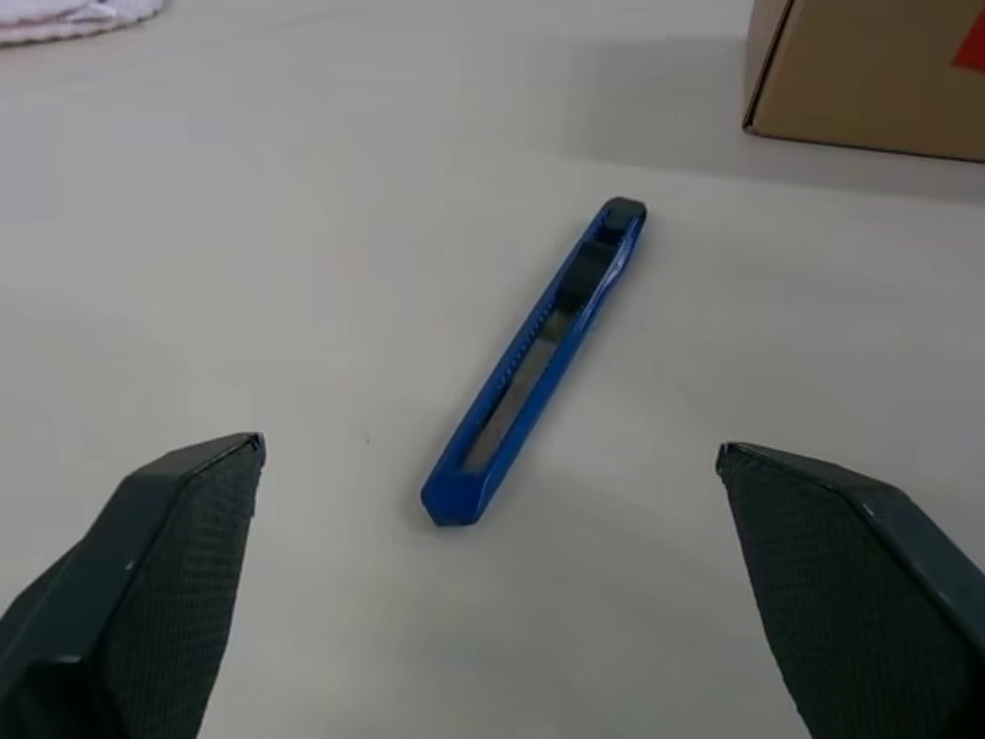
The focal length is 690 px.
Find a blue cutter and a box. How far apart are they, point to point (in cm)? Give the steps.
Blue cutter: at (484, 446), depth ≈ 15.1 cm
Box: at (862, 73), depth ≈ 21.2 cm
Gap across the image ≈ 16.9 cm
Depth gap = 21.2 - 15.1 = 6.1 cm
Total distance = √(gap across the image² + depth gap²) = √(16.9² + 6.1²) = 18.0 cm
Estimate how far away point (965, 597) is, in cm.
6.1
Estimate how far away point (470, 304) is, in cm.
17.9
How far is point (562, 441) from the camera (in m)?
0.148
